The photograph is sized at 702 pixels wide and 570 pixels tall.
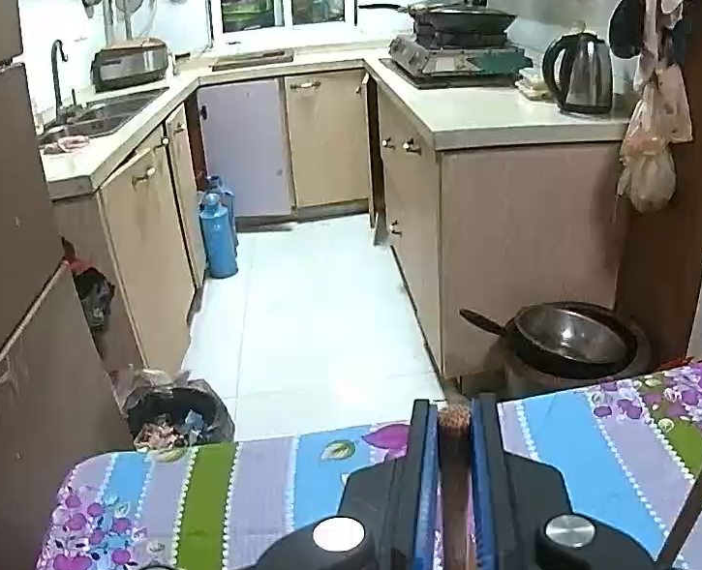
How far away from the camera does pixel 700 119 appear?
1084mm

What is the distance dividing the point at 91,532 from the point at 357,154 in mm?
2389

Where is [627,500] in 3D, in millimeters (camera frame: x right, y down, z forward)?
(231, 189, 449)

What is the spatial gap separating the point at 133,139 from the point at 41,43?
842mm

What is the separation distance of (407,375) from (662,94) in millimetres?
1093

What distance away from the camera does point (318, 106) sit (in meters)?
2.60

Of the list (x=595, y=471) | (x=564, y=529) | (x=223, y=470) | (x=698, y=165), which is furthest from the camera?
(x=698, y=165)

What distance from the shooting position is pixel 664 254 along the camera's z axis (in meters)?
1.31

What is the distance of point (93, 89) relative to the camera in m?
2.46

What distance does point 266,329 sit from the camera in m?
2.09

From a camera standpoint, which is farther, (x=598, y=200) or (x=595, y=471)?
(x=598, y=200)

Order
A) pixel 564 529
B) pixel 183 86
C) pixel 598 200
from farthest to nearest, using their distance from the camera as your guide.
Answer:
pixel 183 86
pixel 598 200
pixel 564 529

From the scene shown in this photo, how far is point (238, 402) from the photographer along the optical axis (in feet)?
5.73

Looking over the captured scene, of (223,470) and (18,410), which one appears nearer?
(223,470)

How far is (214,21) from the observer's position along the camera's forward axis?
9.303 ft

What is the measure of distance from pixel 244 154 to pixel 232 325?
92.7cm

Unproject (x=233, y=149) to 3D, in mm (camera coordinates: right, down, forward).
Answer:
(-550, -614, 2669)

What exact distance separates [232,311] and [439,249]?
1.03 meters

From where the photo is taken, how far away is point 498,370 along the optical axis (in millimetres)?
1601

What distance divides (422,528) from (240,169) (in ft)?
9.03

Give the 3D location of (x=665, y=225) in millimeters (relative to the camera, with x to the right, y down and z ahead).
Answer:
(746, -145, 1280)

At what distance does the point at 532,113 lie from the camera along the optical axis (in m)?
1.41

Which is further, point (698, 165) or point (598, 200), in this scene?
point (598, 200)
